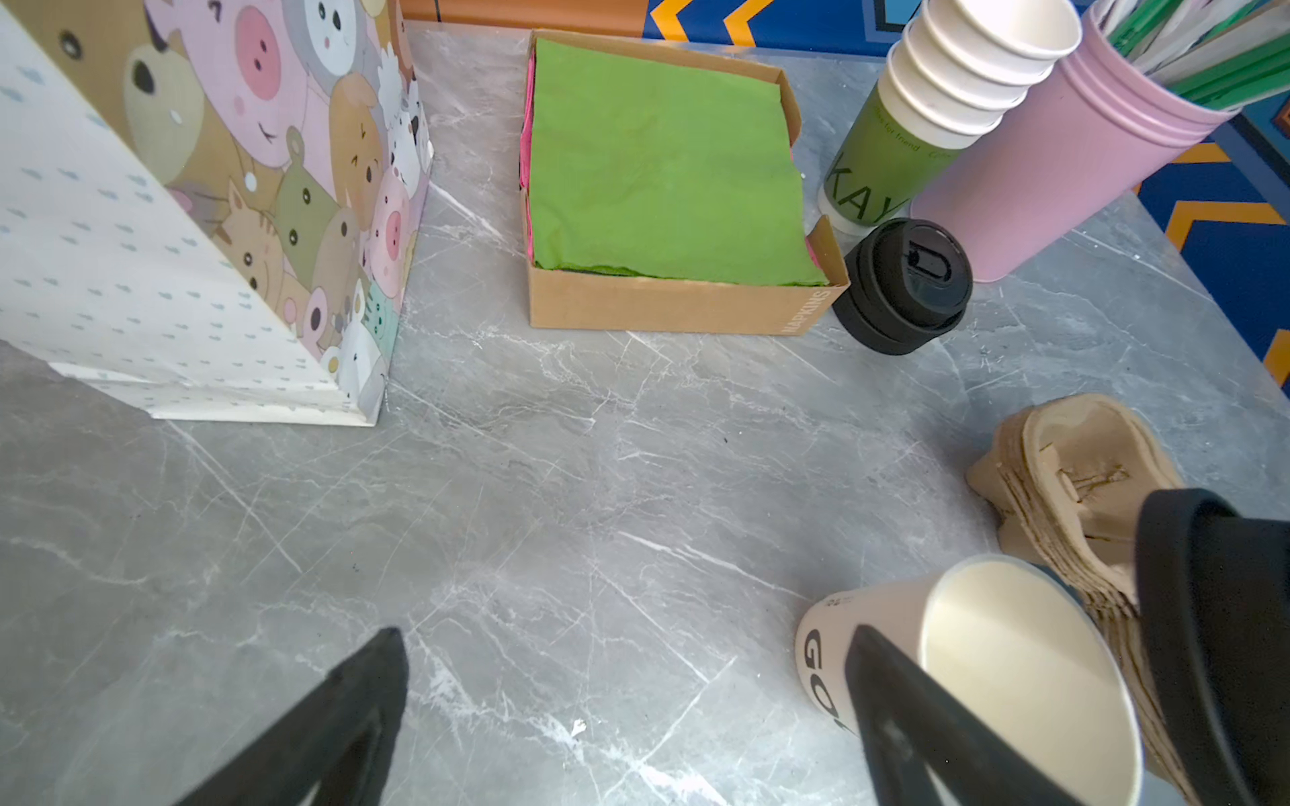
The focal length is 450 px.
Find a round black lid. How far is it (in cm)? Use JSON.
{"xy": [920, 261], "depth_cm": 32.2}
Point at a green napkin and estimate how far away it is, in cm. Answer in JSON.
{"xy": [665, 180], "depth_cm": 31.1}
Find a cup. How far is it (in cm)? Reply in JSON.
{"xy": [987, 625], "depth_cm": 21.0}
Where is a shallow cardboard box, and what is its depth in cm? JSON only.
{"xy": [575, 300], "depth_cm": 27.8}
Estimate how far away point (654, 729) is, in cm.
23.2
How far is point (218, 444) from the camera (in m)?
0.241
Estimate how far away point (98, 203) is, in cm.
11.5
